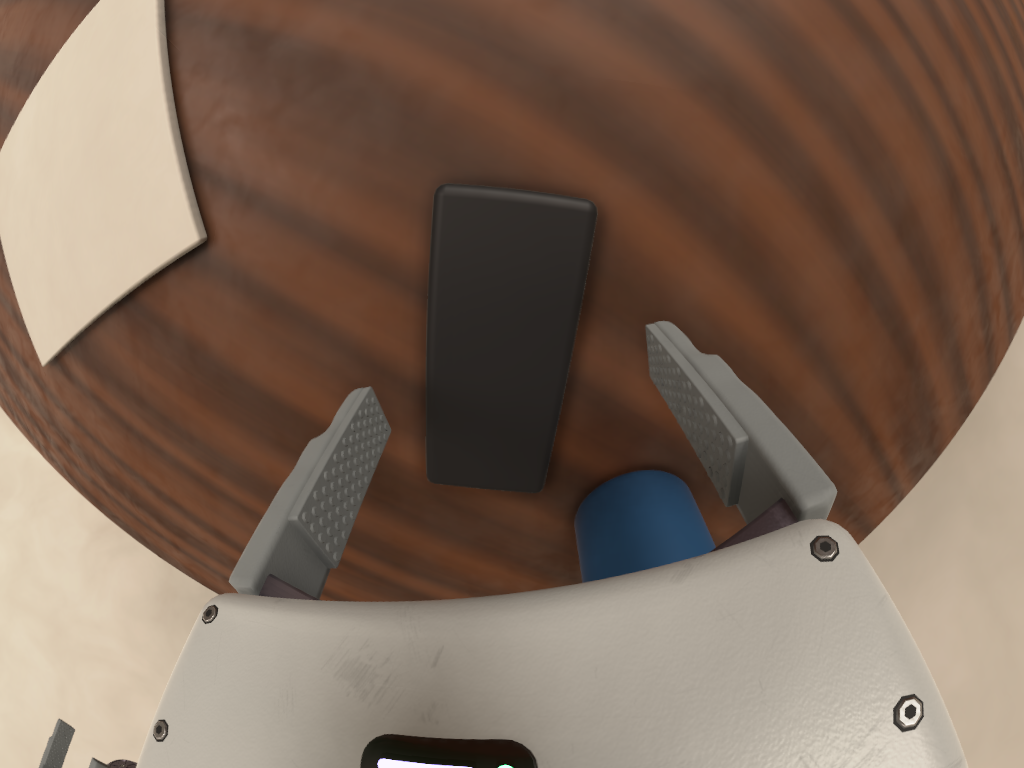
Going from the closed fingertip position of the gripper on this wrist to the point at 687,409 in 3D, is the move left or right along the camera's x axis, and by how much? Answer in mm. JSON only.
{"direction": "right", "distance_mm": 50}

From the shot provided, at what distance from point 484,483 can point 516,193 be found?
132 millimetres

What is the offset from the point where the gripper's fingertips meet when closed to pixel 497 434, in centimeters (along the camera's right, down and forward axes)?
(-0.5, 2.3, 2.8)

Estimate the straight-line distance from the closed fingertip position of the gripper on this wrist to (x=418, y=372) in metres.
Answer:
0.047

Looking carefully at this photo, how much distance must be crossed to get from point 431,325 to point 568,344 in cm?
5.4

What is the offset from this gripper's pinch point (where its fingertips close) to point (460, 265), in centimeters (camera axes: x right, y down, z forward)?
(-1.8, -4.2, -0.8)

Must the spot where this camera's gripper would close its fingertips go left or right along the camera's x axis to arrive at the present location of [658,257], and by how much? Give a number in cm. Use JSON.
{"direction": "right", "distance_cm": 6.0}

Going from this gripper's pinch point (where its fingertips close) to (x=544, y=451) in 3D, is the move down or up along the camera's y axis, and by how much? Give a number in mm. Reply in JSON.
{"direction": "down", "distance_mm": 32}

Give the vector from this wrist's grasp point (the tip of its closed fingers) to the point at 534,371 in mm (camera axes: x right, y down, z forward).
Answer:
(10, -4, 13)

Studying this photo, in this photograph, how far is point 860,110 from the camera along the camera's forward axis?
0.101 metres

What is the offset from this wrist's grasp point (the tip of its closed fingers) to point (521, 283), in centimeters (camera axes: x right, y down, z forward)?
(0.4, -3.6, -0.5)

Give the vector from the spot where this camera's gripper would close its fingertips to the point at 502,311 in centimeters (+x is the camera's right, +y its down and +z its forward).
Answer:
(-0.3, -2.6, 0.1)

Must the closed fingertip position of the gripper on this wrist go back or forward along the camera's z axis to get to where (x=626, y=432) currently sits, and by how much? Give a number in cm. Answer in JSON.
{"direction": "forward", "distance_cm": 4.0}

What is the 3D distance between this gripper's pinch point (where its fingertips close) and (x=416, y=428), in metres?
0.064

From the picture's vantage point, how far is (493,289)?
5.62 inches

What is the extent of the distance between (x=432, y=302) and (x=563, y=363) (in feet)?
0.187

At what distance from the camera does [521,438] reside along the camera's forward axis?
6.91 inches

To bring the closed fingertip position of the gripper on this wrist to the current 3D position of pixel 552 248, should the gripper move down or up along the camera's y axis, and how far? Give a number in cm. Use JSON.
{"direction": "up", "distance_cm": 4.8}

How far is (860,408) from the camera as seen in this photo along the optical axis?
181 millimetres

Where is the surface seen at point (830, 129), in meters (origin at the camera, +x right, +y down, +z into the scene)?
(0.143, -0.114, 0.110)
